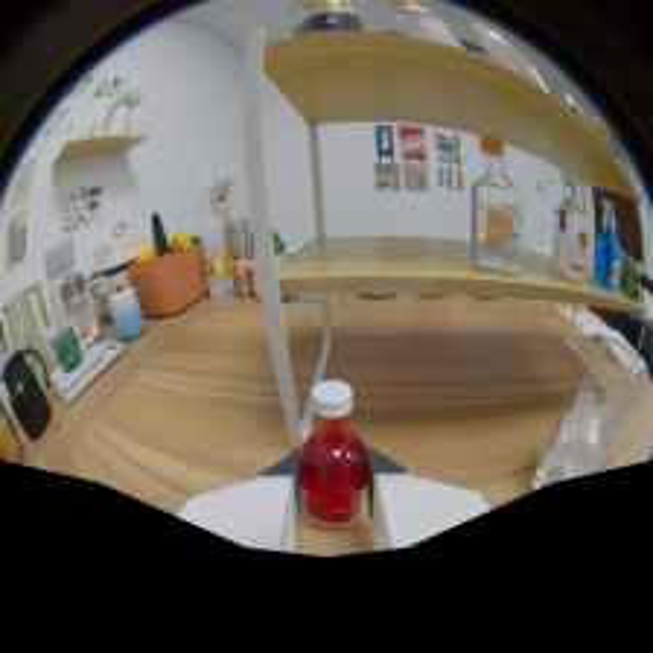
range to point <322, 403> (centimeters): 10
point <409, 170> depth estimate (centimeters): 155
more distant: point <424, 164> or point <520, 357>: point <424, 164>
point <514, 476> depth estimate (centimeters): 15
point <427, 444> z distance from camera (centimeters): 21
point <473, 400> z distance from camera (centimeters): 25
